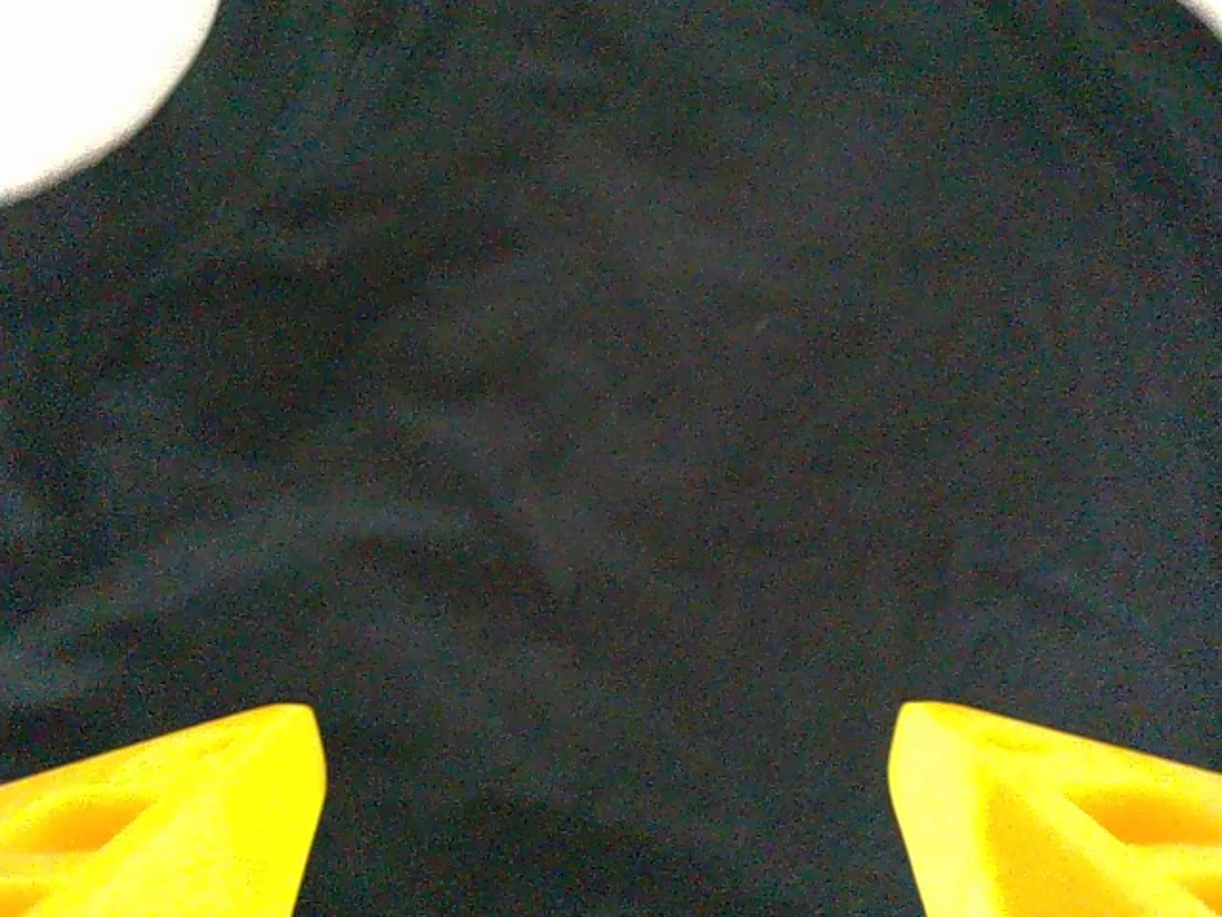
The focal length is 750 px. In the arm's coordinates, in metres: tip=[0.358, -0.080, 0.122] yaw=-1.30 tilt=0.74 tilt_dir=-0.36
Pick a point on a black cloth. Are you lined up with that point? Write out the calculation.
Black cloth: at (608, 400)
Going straight down, the gripper lands at: (407, 651)
Offset right in the image ≈ 0.053 m
Offset up in the image ≈ 0.065 m
Image right, in the arm's axes = (cos(yaw), sin(yaw)) = (cos(-1.30), sin(-1.30)) = (0.267, -0.964)
Image up, in the arm's axes = (-sin(yaw), cos(yaw)) = (0.964, 0.267)
Move = offset right · image right + offset up · image up = 0.053 · (0.267, -0.964) + 0.065 · (0.964, 0.267) = (0.077, -0.034) m
New position = tip + move = (0.358, -0.080) + (0.077, -0.034) = (0.435, -0.114) m
Distance to move = √(0.077² + (-0.034)²) = 0.084 m
Lined up (within 0.02 m)? 0.084 ≥ 0.02, so no
